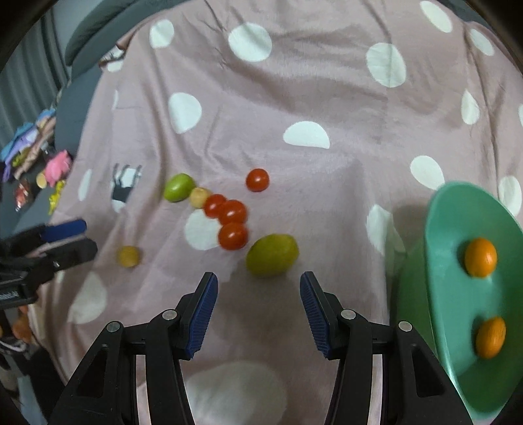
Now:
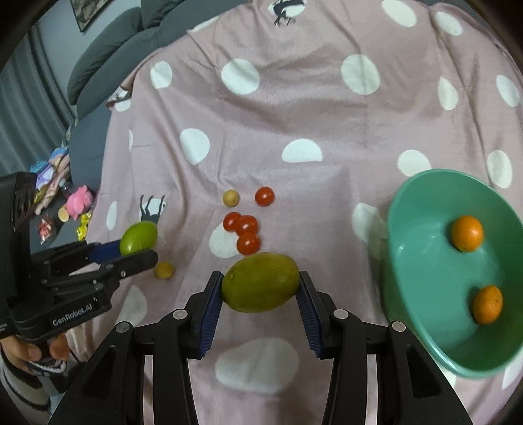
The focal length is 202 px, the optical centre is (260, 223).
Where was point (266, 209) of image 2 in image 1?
[257, 195]
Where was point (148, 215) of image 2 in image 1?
[121, 188]
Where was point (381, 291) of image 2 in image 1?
[394, 318]
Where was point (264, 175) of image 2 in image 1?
[260, 154]
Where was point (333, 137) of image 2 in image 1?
[344, 125]
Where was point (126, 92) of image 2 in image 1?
[121, 52]
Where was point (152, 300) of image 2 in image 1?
[112, 292]
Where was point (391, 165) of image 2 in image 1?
[403, 168]
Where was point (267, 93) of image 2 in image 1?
[278, 63]
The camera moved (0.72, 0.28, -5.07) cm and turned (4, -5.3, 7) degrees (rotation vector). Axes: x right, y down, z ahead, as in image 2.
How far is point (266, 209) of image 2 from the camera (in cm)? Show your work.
In image 1: (257, 195)
Lens distortion: small
Corrected for the turn = (257, 195) rotated by (-4, 5.3, -7) degrees = (273, 209)
Shift in x = 273 - 266 = 7 px, too small to triangulate
Depth by eye ~ 29.4 cm
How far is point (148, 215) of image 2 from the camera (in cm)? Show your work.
In image 1: (121, 188)
Lens distortion: too large to triangulate
Depth by eye ~ 32.4 cm
